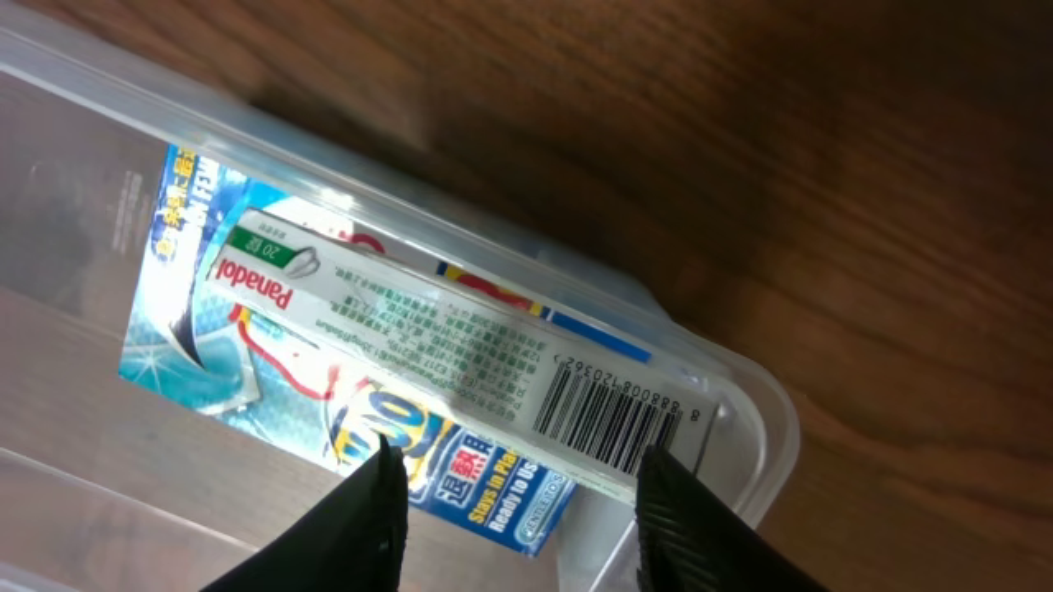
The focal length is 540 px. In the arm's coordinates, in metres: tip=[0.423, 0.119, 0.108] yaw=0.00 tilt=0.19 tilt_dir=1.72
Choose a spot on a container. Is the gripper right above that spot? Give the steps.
Container: pixel (60, 257)
Spot straight below the gripper: (525, 408)
Offset right in the picture ~ -0.193 m
Offset up in the picture ~ 0.017 m
Picture right, in the arm's axes = (cos(yaw), sin(yaw)) = (cos(0.00), sin(0.00)) = (1.000, 0.000)
Picture up, in the arm's axes = (-sin(yaw), cos(yaw)) = (0.000, 1.000)
Move = offset right * picture right + offset up * picture up = -0.193 * (1.000, 0.000) + 0.017 * (0.000, 1.000) = (-0.193, 0.017) m
Target = tip + move = (0.423, 0.119) + (-0.193, 0.017) = (0.230, 0.136) m
Length of the move = sqrt((-0.193)**2 + 0.017**2) = 0.194 m
Lined up (within 0.02 m)? 0.194 >= 0.02, so no
